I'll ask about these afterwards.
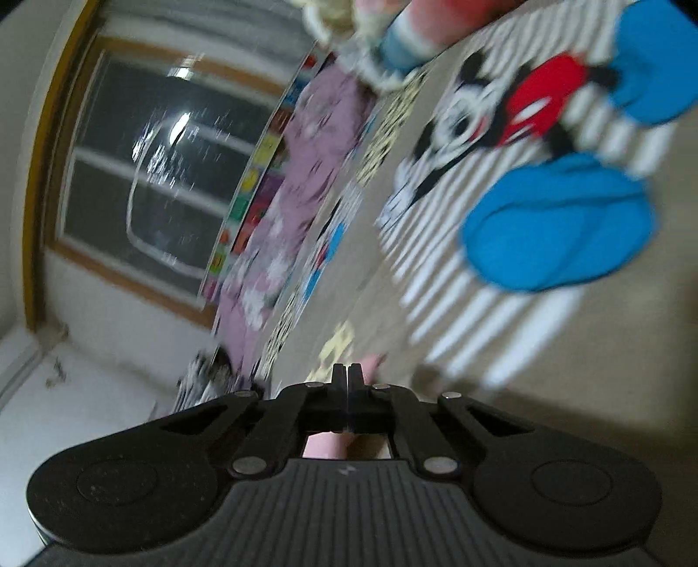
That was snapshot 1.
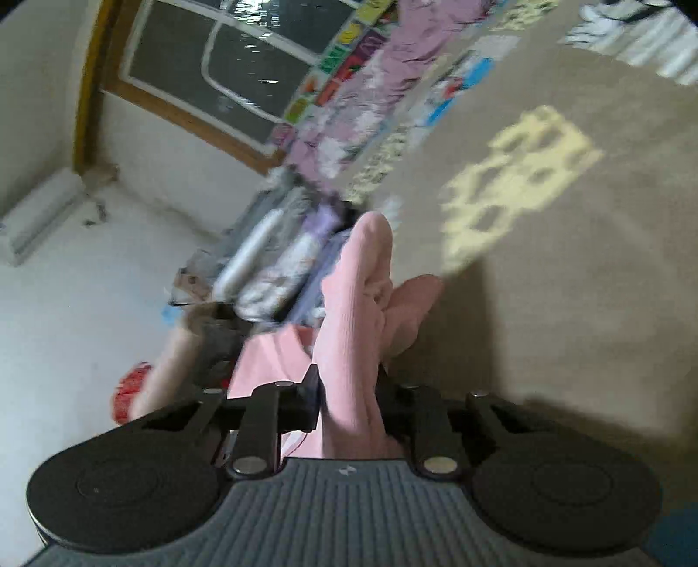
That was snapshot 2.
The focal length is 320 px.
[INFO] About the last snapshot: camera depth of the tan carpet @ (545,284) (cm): 14.1
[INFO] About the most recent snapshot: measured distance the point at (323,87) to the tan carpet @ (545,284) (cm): 166.5
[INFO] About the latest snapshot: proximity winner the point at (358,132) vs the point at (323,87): point at (358,132)
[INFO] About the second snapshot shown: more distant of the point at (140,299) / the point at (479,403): point at (140,299)
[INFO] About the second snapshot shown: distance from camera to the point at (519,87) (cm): 26.5
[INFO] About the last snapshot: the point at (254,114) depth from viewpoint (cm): 162.5
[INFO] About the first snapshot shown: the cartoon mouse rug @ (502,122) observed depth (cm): 17.5
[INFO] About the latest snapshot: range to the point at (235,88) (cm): 150.9
